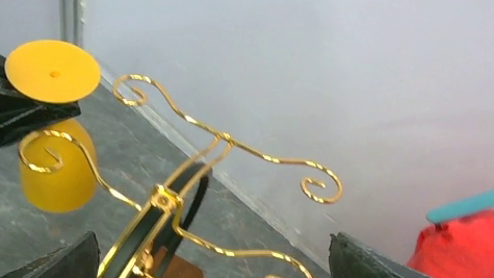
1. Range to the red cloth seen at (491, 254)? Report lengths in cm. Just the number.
25.4
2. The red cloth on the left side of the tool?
No
